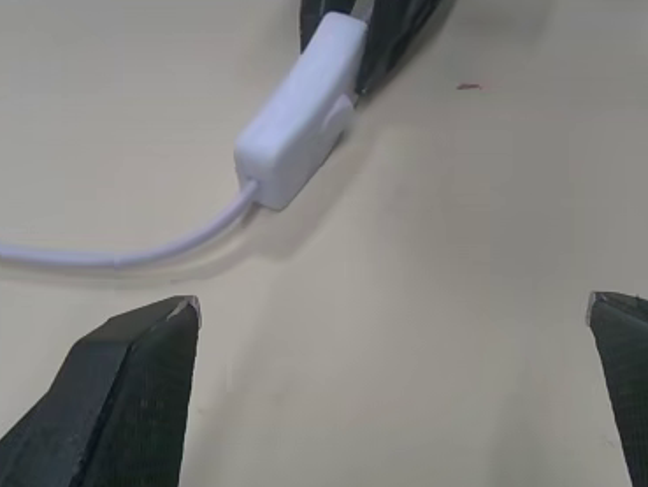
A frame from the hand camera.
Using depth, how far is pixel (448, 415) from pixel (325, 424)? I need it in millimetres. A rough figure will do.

about 27 mm

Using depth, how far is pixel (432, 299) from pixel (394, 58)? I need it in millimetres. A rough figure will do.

about 78 mm

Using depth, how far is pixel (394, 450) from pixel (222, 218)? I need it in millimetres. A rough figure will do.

about 78 mm

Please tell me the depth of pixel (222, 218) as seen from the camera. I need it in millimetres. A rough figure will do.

about 187 mm

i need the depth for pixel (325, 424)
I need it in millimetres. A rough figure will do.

about 153 mm

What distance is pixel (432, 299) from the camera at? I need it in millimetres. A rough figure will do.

about 168 mm

